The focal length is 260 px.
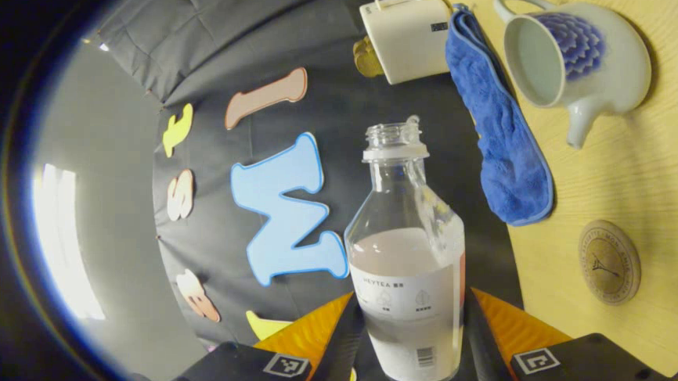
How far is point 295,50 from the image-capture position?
0.772 m

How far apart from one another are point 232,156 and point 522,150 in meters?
0.809

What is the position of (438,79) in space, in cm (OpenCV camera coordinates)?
(25.2, -34.5, 57.5)

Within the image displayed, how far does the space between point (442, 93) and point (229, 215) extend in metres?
0.755

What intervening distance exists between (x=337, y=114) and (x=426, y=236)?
2.035 feet

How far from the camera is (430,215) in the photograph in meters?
0.104

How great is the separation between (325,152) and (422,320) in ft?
1.946

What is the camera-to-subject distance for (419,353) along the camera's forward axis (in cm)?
10.2

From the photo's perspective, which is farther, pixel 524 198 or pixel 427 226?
pixel 524 198

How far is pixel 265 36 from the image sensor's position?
30.40 inches

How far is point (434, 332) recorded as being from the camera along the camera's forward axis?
0.099m

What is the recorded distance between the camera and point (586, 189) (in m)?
0.149

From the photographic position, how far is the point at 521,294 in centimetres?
43.9

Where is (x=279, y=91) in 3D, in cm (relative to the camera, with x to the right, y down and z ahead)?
(-21.2, -36.1, 75.4)

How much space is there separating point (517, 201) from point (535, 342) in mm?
301

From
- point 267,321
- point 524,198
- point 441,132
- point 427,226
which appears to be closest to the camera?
point 427,226

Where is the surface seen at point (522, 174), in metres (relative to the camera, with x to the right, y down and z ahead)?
(0.241, -0.025, 0.267)

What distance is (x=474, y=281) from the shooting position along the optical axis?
1.597 feet

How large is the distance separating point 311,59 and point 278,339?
864mm

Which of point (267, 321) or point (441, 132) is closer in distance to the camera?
point (441, 132)

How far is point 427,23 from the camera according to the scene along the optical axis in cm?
38.3

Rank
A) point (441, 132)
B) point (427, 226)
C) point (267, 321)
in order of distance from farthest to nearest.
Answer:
point (267, 321), point (441, 132), point (427, 226)

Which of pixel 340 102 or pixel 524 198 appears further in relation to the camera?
pixel 340 102
